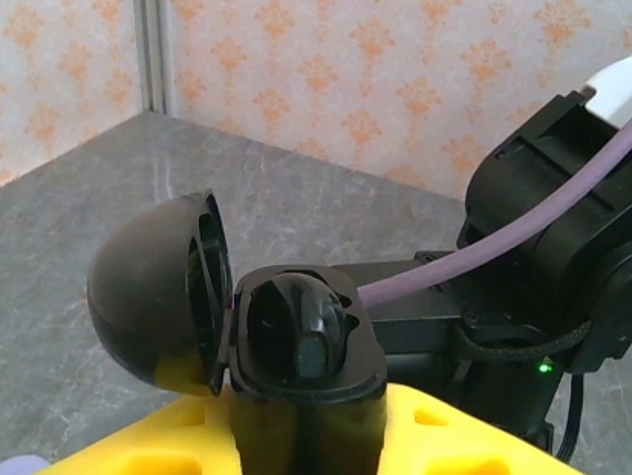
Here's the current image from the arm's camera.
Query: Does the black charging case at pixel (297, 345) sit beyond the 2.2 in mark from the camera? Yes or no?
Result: Yes.
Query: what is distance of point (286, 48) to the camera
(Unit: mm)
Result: 803 mm.
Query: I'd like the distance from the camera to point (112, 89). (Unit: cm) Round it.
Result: 85 cm.
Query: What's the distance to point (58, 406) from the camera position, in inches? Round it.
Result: 18 in.
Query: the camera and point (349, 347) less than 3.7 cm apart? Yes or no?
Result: No.
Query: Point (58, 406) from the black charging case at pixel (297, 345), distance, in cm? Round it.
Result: 45 cm.
